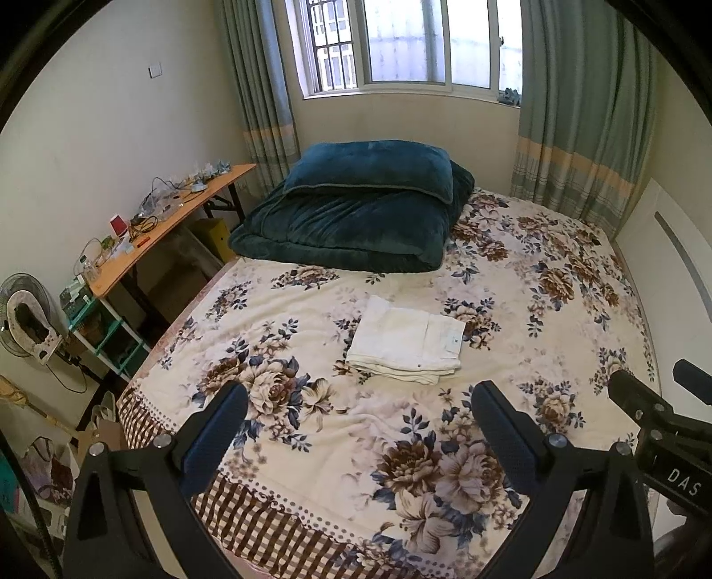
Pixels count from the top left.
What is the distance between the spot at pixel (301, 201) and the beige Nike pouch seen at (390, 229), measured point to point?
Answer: Not in the image
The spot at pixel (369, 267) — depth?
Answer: Around 0.922 meters
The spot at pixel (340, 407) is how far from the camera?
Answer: Around 0.636 meters
